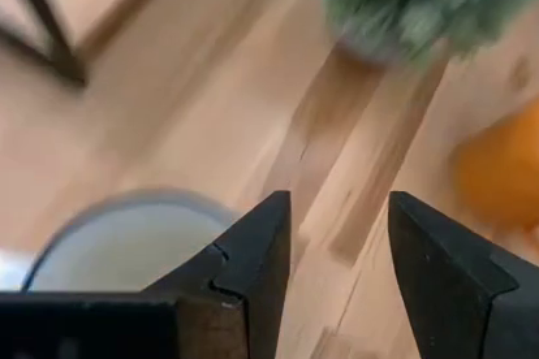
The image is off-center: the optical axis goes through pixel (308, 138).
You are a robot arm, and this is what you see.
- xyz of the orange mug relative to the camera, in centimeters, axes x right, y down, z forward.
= [12.8, 2.4, 24.5]
